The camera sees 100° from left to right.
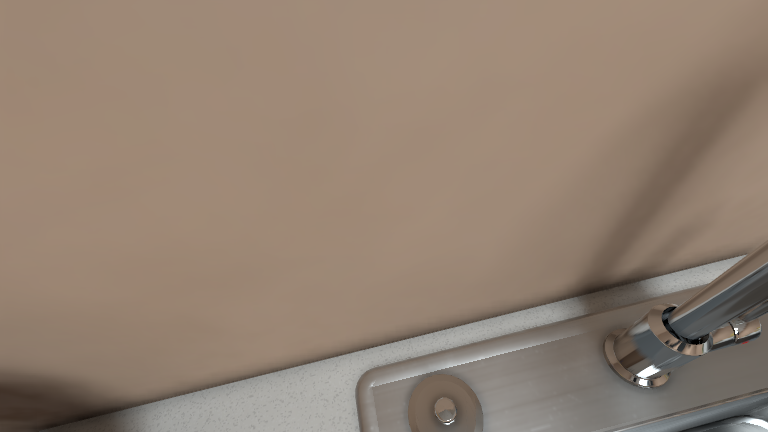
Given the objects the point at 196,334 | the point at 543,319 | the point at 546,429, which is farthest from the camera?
the point at 543,319

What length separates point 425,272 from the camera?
0.840 feet

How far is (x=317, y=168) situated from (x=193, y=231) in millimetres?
77

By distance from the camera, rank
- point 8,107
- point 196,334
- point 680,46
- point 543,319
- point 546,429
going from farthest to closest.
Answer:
point 543,319
point 546,429
point 196,334
point 680,46
point 8,107

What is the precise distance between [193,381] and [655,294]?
0.488 metres

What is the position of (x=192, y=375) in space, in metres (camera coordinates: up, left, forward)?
(-0.153, 0.184, 0.313)

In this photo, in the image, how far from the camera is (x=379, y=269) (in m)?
0.239

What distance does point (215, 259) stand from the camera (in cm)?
19.4

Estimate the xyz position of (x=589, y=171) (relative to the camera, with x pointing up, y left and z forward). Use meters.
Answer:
(0.028, -0.128, 0.203)

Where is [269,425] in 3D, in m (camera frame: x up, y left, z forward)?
(-0.201, 0.110, 0.314)

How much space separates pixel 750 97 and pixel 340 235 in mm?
246

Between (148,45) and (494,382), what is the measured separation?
0.350 metres

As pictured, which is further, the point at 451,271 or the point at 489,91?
the point at 451,271

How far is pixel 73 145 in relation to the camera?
12.7 centimetres

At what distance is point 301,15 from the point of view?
0.110m

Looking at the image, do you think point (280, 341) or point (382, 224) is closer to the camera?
point (382, 224)

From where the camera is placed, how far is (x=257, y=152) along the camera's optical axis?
0.146 metres

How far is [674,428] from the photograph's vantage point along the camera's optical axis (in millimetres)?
369

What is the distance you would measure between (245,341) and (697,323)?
0.345 meters

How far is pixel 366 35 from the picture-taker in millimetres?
119

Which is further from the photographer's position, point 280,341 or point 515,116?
point 280,341

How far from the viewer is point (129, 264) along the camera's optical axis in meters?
0.183

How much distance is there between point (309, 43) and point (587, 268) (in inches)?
12.45
